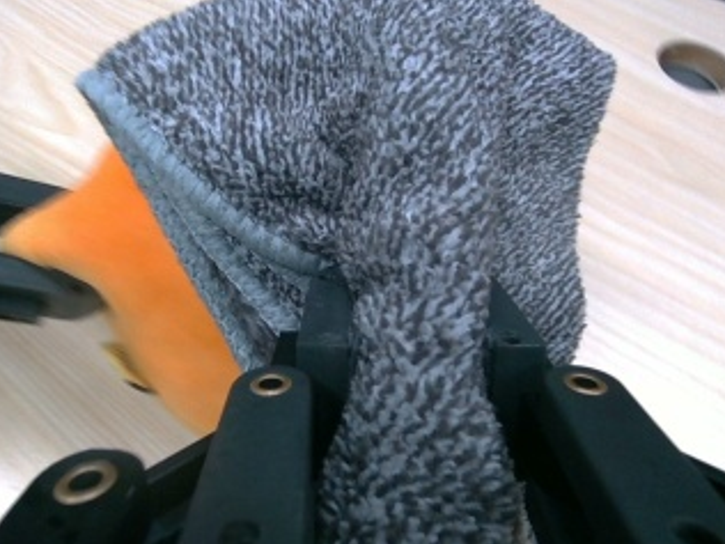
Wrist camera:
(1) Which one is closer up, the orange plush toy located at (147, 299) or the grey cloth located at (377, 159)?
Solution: the grey cloth
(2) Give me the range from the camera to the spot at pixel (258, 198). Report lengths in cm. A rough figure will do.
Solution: approximately 9 centimeters
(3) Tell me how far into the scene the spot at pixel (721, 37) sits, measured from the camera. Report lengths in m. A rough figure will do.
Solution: approximately 0.33 meters
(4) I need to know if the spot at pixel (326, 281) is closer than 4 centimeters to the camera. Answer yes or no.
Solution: no
